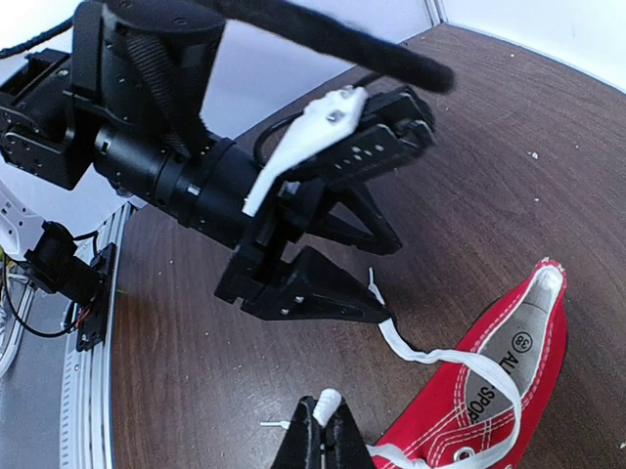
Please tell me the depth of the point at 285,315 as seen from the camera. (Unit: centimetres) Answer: 19.0 centimetres.
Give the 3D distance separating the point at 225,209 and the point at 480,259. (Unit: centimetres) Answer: 18.7 centimetres.
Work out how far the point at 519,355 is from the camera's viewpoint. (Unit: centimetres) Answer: 13.8 centimetres.
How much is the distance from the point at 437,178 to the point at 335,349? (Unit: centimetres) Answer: 18.1 centimetres.
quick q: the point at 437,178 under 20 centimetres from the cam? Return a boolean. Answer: False
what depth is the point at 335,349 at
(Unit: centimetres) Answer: 24.2 centimetres.
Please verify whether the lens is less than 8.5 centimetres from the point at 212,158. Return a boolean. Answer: False
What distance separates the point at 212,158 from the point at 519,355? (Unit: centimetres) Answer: 19.0 centimetres.
